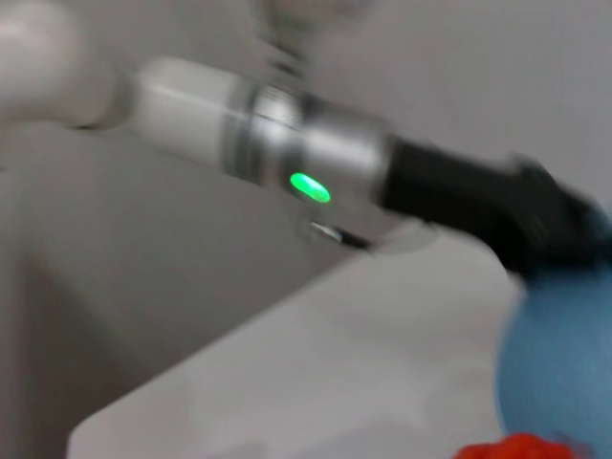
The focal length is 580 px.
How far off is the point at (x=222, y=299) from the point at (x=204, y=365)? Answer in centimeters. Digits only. 68.9
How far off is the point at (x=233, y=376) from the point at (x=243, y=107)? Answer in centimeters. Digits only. 38.7
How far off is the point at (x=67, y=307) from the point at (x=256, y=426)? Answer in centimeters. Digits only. 92.7
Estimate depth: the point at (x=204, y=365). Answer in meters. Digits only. 0.721
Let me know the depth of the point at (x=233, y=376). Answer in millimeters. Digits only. 672
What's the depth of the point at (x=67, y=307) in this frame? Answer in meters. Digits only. 1.351
